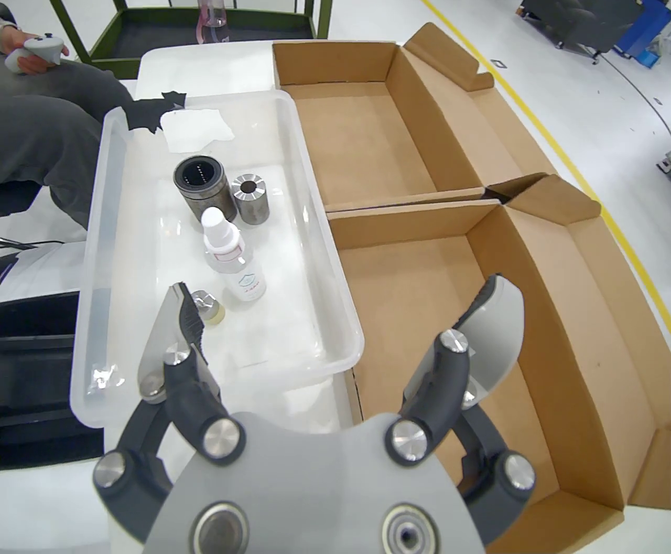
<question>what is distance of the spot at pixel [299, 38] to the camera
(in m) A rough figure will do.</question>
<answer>roughly 0.83 metres</answer>
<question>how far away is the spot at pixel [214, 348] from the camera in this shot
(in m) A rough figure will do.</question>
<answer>roughly 0.26 metres</answer>
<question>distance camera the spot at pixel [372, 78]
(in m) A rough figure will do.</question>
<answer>roughly 0.45 metres</answer>
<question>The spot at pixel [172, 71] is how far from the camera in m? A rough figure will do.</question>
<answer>roughly 0.43 metres</answer>
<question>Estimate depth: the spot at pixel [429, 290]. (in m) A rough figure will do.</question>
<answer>roughly 0.31 metres</answer>
